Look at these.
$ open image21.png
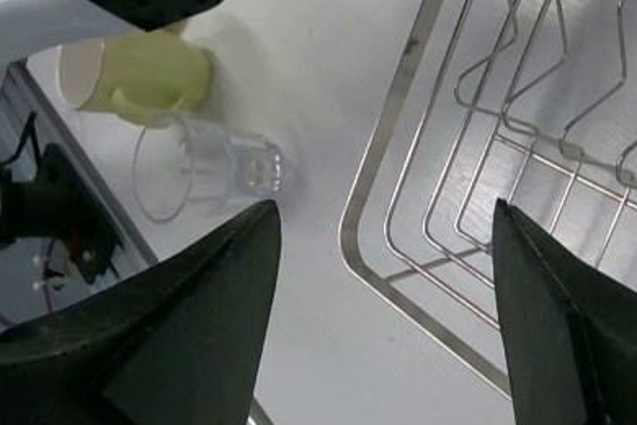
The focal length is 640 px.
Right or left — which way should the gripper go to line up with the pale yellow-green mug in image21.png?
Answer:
left
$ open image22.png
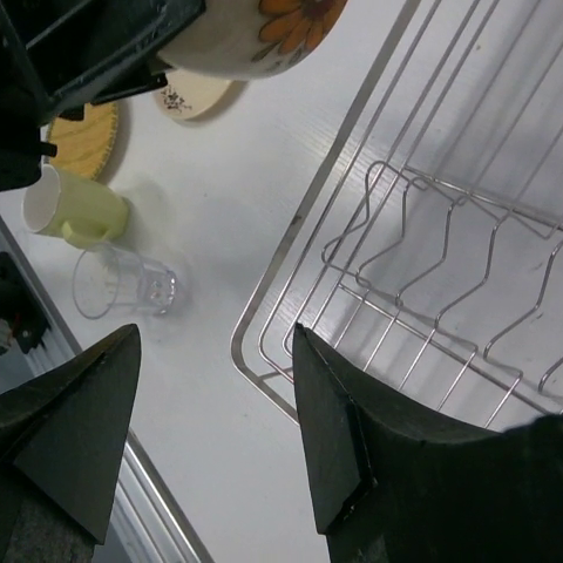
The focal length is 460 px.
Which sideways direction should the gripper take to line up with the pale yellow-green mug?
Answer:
left
